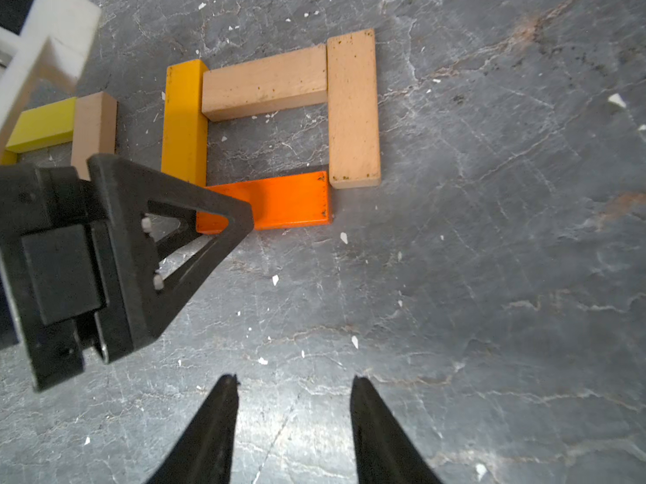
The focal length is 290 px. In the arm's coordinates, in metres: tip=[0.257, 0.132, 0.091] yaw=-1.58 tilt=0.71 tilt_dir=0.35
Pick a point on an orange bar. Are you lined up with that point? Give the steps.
Orange bar: at (290, 201)
Going straight down, the gripper lands at: (340, 342)
Offset right in the picture ≈ -0.026 m
Offset up in the picture ≈ 0.078 m
Picture right, in the arm's axes = (cos(yaw), sin(yaw)) = (cos(-1.58), sin(-1.58)) = (-0.009, -1.000)
Picture up, in the arm's axes = (-sin(yaw), cos(yaw)) = (1.000, -0.009)
Move = offset right × picture right + offset up × picture up = -0.026 × (-0.009, -1.000) + 0.078 × (1.000, -0.009) = (0.078, 0.025) m
New position = tip + move = (0.257, 0.132) + (0.078, 0.025) = (0.335, 0.157) m
Distance to move = √(0.078² + 0.025²) = 0.082 m
Lined up (within 0.02 m)? 0.082 ≥ 0.02, so no
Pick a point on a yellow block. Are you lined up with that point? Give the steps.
Yellow block: at (185, 122)
Going straight down, the gripper lands at: (340, 342)
Offset right in the picture ≈ -0.104 m
Offset up in the picture ≈ 0.136 m
Picture right, in the arm's axes = (cos(yaw), sin(yaw)) = (cos(-1.58), sin(-1.58)) = (-0.009, -1.000)
Picture up, in the arm's axes = (-sin(yaw), cos(yaw)) = (1.000, -0.009)
Move = offset right × picture right + offset up × picture up = -0.104 × (-0.009, -1.000) + 0.136 × (1.000, -0.009) = (0.137, 0.103) m
New position = tip + move = (0.257, 0.132) + (0.137, 0.103) = (0.394, 0.235) m
Distance to move = √(0.137² + 0.103²) = 0.171 m
Lined up (within 0.02 m)? 0.171 ≥ 0.02, so no
